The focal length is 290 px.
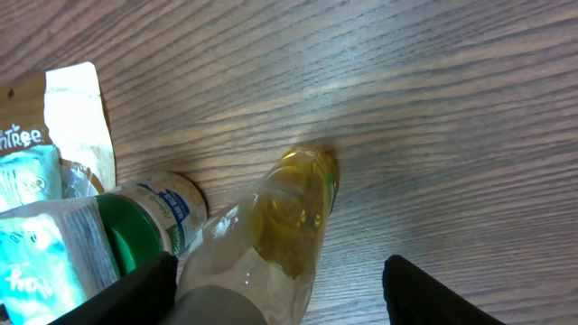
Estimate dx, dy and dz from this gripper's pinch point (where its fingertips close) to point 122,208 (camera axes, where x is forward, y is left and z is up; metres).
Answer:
(0.073, 0.095, 0.007)

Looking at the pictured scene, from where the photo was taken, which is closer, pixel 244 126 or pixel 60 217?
pixel 60 217

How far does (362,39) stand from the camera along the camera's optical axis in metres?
0.184

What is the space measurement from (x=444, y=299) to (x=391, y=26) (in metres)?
0.164

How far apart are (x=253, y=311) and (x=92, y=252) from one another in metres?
0.113

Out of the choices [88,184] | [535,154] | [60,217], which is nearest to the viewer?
[60,217]

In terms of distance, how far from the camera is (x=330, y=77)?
19.4 cm

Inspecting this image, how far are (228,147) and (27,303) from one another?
140 millimetres

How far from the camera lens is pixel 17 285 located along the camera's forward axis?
0.461 ft

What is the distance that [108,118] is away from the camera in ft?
0.787

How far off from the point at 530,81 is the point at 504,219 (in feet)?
0.284

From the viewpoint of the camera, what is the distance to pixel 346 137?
200 millimetres

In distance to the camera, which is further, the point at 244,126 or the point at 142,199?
the point at 244,126

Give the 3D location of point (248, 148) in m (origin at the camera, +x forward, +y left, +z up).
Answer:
(0.217, 0.028, 0.009)

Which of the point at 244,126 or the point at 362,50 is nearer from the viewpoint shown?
the point at 362,50

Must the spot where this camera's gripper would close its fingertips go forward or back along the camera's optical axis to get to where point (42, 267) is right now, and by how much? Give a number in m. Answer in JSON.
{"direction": "forward", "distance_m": 0.038}

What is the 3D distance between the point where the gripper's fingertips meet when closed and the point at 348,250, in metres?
0.135

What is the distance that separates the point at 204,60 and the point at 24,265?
0.514 ft

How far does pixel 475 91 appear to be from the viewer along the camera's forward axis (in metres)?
0.176

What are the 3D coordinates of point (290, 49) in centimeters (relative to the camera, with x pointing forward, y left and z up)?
(19.6, -0.3, 7.5)

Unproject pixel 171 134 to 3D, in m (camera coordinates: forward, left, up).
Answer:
(0.230, 0.091, 0.021)

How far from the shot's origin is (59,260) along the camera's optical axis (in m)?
0.130

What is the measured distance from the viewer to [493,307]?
0.663 feet

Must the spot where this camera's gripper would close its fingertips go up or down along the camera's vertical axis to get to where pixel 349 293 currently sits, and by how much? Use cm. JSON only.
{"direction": "down", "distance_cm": 6.8}

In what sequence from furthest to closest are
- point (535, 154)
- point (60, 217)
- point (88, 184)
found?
point (88, 184)
point (535, 154)
point (60, 217)

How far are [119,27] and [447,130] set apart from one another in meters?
0.245

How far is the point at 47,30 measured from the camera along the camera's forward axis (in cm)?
23.5
